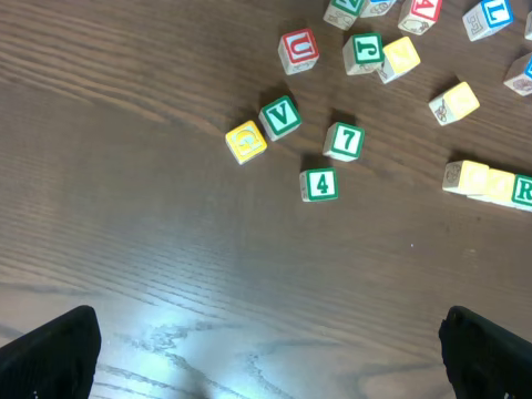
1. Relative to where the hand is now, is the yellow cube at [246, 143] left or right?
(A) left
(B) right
(A) left
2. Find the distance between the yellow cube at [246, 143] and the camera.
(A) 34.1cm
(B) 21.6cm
(A) 34.1cm
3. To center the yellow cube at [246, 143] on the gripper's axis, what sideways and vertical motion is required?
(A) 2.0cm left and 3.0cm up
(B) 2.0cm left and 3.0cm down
(B) 2.0cm left and 3.0cm down
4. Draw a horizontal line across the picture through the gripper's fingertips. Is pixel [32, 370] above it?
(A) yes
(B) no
(B) no
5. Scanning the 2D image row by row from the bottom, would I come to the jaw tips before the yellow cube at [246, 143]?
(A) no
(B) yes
(B) yes
